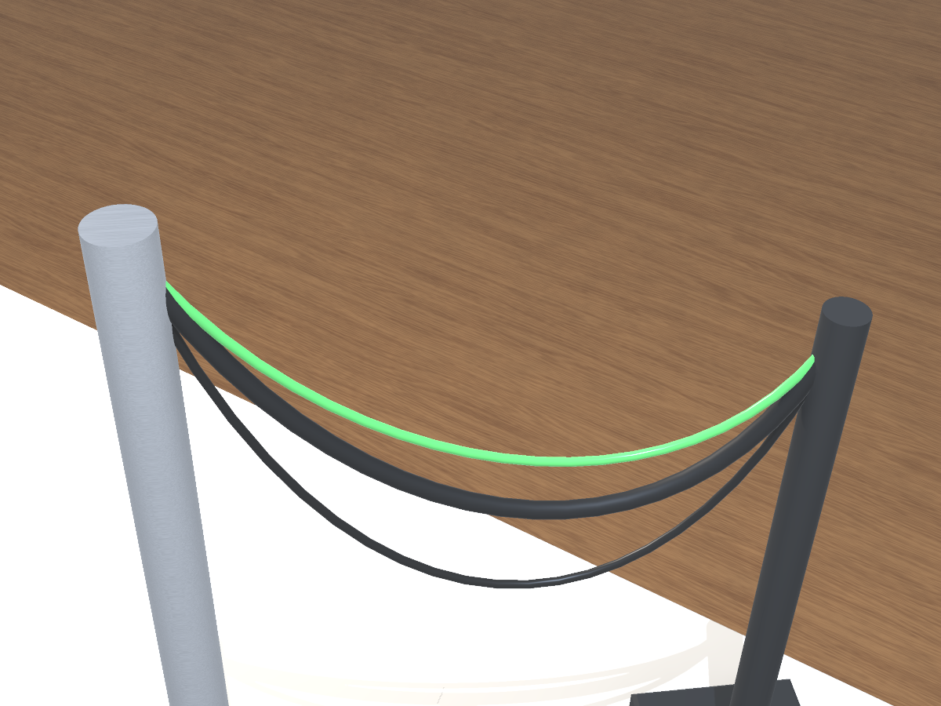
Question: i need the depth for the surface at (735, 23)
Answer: around 326.7 centimetres

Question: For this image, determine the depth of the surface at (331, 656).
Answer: around 69.2 centimetres

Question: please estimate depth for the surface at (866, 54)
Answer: around 315.1 centimetres

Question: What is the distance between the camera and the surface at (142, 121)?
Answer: around 283.3 centimetres

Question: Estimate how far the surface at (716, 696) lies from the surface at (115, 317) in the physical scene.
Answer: around 38.1 centimetres

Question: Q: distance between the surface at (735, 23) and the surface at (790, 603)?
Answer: around 290.7 centimetres

